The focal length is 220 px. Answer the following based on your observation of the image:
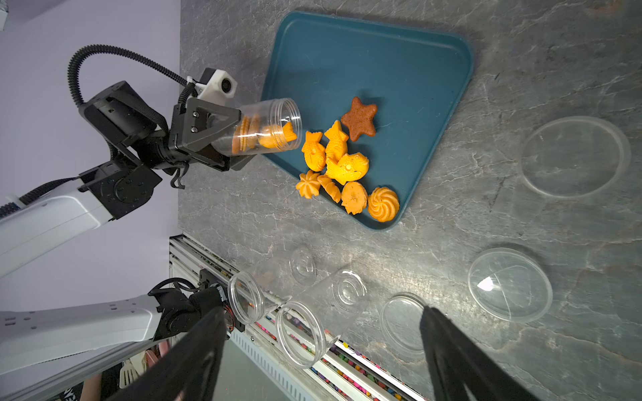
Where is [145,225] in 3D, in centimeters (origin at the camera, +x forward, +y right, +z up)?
(64.7, -51.0, -8.2)

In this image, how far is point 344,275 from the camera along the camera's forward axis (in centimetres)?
33.8

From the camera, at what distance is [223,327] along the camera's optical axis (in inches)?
3.88

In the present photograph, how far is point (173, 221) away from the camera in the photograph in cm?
69.2

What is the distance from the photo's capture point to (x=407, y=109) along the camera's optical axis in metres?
0.270

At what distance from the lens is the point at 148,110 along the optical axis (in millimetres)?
270

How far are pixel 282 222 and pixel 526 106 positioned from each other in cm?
35.8

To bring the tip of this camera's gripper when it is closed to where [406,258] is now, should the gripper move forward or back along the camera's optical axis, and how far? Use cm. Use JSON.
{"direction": "forward", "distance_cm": 18.8}

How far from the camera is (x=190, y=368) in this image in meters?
0.076

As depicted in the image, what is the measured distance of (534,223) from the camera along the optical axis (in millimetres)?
212

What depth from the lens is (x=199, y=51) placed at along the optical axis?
55.2 cm

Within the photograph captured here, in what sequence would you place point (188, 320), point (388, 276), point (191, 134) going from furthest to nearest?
point (188, 320)
point (388, 276)
point (191, 134)

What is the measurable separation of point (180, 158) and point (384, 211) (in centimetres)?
28.1

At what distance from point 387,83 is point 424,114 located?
6.2 cm

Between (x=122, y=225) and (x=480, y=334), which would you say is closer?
(x=480, y=334)

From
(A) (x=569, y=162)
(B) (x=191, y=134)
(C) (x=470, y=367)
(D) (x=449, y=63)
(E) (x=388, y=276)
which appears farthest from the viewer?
(E) (x=388, y=276)

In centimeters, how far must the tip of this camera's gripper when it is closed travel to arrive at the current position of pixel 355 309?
26.0

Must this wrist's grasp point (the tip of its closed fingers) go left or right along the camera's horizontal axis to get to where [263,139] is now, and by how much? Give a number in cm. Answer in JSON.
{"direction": "left", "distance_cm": 7.3}

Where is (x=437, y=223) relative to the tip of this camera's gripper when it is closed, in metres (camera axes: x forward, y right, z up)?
(0.165, 0.132, 0.020)

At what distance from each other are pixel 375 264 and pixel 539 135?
8.45 inches

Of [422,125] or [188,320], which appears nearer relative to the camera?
[422,125]

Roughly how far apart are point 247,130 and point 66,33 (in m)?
0.548

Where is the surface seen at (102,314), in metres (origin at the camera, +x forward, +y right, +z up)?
(0.354, -0.348, -0.176)

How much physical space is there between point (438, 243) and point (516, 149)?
116 millimetres

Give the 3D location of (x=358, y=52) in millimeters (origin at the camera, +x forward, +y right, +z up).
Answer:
(303, 48, 178)

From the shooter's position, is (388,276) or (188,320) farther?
(188,320)

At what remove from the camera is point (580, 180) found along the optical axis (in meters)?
0.193
